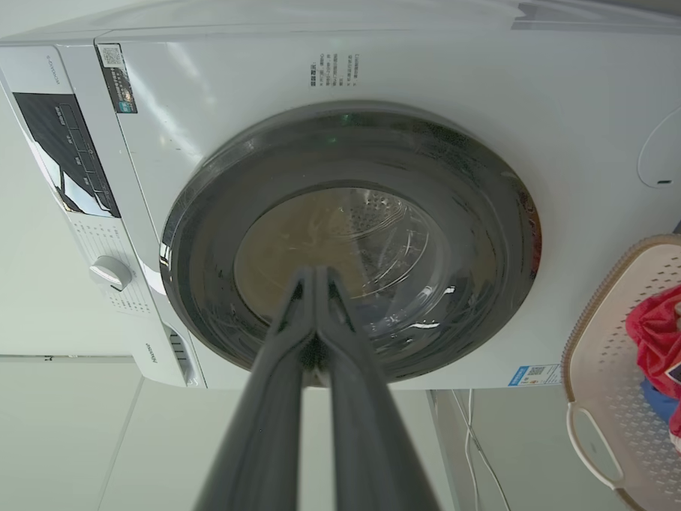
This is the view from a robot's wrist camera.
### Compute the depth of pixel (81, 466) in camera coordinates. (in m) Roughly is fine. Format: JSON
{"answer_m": 1.18}

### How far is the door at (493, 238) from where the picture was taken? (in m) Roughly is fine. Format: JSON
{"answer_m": 0.45}

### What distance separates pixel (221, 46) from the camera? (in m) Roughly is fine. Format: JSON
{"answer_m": 0.33}

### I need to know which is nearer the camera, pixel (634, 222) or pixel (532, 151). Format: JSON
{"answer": "pixel (532, 151)"}

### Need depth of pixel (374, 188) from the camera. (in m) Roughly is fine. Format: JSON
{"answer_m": 0.42}

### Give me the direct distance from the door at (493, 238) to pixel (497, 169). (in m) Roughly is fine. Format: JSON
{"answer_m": 0.09}

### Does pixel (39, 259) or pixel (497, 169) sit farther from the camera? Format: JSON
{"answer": "pixel (39, 259)"}

